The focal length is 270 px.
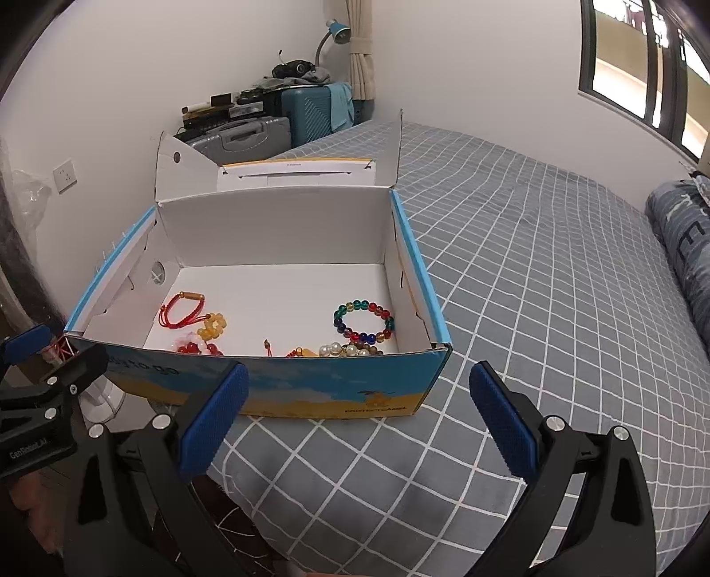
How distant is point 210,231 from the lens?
13.27 inches

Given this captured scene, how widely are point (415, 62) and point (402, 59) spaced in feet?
0.226

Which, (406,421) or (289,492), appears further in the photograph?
(406,421)

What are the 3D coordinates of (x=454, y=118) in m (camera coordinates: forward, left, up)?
(1.019, -0.420, 0.781)

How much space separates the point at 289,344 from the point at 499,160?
3.353 feet

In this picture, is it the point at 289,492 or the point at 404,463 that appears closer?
the point at 289,492

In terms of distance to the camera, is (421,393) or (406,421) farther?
(406,421)

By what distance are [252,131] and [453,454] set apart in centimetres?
105.0

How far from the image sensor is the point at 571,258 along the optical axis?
0.476 meters

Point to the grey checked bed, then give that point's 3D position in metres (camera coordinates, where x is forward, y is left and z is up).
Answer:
(532, 275), at (0.412, -0.298, 0.024)

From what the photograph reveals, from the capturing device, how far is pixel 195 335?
0.267 m

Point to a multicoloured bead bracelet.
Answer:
[364, 321]

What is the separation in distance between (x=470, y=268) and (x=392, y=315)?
17.1cm

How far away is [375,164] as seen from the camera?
1.752 feet

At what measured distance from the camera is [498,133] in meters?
0.947

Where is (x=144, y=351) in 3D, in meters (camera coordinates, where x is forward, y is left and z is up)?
(0.145, 0.155, -0.044)

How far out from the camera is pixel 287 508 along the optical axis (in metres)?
0.166

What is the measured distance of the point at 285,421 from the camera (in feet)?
0.740

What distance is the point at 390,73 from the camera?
1.025m
